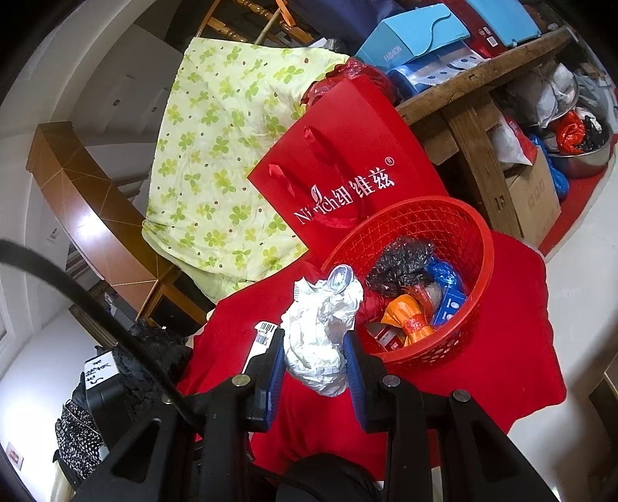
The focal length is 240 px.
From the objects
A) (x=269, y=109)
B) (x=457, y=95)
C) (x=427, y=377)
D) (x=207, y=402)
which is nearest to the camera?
(x=207, y=402)

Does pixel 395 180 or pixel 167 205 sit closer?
pixel 395 180

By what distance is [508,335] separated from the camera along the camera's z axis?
22.8 cm

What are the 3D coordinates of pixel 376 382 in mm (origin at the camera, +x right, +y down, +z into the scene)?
(23, 40, 78)

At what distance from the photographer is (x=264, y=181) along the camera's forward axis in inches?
19.11

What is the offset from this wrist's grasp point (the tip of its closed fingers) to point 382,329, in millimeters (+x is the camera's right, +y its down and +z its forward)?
(82, 33, 141)

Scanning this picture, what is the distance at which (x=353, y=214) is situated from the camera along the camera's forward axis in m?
0.421

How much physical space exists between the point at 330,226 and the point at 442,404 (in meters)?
0.402

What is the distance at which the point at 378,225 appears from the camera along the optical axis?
1.160 feet

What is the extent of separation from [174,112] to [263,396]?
152.3 centimetres

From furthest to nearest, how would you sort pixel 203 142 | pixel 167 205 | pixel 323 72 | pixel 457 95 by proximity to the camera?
1. pixel 167 205
2. pixel 203 142
3. pixel 323 72
4. pixel 457 95

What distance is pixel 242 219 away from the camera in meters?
1.200

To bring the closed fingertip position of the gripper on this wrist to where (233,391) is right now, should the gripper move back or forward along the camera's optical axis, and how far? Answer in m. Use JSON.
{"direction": "back", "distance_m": 0.060}

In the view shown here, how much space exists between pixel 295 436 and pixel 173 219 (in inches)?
52.07

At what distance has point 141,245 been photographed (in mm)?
1194

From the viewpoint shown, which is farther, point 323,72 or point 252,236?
point 252,236

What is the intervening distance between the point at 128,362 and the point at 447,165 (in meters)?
1.381

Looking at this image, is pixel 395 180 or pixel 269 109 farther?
pixel 269 109

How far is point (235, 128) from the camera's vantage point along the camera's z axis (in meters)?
1.013

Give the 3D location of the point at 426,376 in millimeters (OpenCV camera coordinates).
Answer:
(151, 140, 269)

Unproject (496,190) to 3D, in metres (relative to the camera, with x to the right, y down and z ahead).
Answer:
(0.456, -0.201, 0.431)

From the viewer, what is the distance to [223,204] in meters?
1.176

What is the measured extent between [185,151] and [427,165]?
1.265m

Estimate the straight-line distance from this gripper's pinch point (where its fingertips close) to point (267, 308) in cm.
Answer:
71.0

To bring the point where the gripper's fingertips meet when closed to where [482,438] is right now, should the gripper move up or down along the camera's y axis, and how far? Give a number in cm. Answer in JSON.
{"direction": "down", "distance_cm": 1.7}

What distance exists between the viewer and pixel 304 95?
450mm

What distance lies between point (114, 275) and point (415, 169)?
166.5 cm
